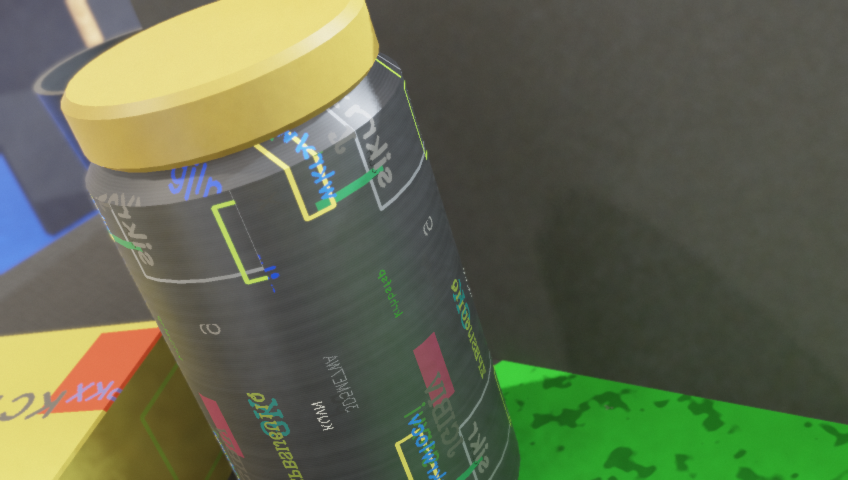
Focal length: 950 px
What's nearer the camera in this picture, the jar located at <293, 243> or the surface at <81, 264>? the jar located at <293, 243>
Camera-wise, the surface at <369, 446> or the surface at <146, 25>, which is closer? the surface at <369, 446>
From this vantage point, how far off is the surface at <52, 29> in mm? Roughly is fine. about 2222 millimeters
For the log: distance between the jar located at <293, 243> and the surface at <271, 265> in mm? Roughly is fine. about 7 millimeters
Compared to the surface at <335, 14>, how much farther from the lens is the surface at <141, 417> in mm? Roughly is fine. about 71 millimeters
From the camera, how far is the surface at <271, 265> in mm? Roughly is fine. about 193 millimeters
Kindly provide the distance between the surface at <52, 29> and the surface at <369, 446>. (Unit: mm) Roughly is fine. about 2244 millimeters
